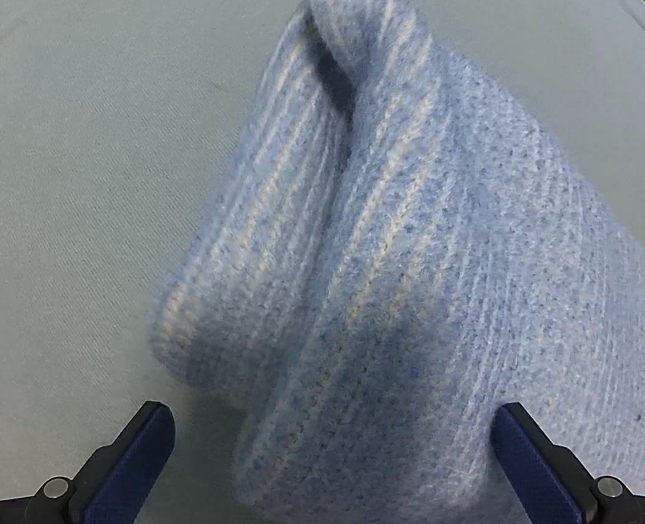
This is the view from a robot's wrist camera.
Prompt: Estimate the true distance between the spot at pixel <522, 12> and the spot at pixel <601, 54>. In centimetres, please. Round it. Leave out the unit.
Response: 12

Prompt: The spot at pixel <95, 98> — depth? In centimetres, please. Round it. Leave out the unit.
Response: 14

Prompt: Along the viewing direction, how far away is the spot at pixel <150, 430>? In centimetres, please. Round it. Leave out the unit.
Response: 9

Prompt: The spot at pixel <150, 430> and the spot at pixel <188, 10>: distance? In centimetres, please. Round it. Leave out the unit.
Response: 20

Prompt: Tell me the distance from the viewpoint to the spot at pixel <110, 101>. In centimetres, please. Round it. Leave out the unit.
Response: 15

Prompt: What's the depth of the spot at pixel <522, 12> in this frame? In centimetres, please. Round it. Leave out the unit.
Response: 23

